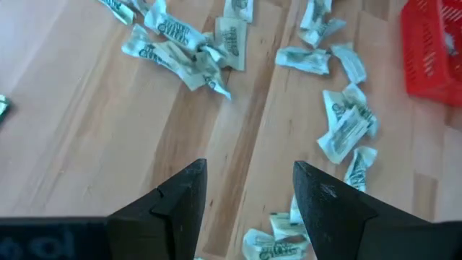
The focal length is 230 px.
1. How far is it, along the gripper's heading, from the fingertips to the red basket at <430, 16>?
Approximately 7.4 inches.
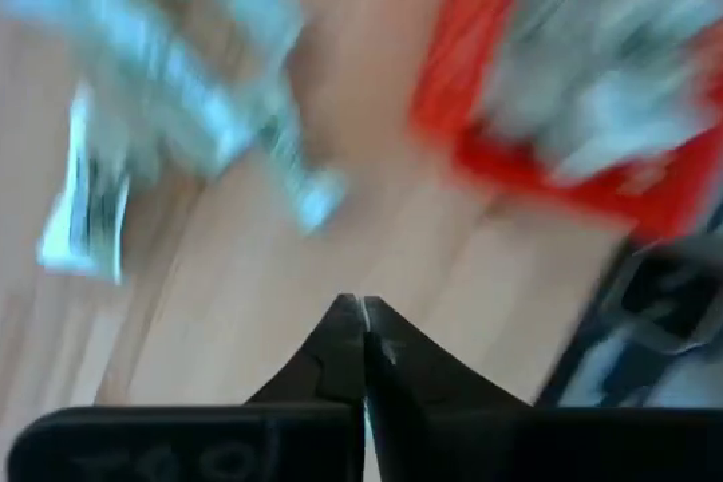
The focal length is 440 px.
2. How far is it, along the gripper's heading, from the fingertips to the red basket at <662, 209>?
Approximately 2.3 inches.
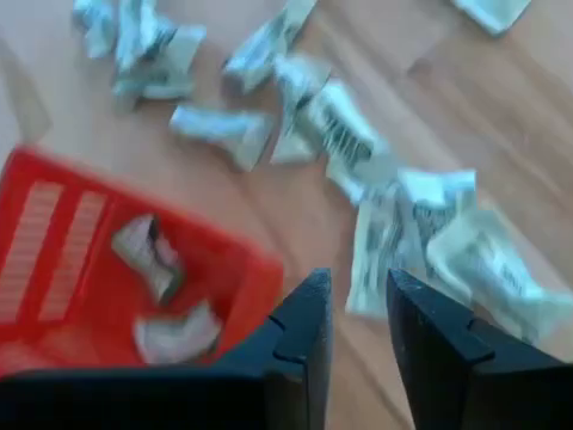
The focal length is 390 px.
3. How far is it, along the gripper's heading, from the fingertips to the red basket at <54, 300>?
Approximately 4.1 inches.
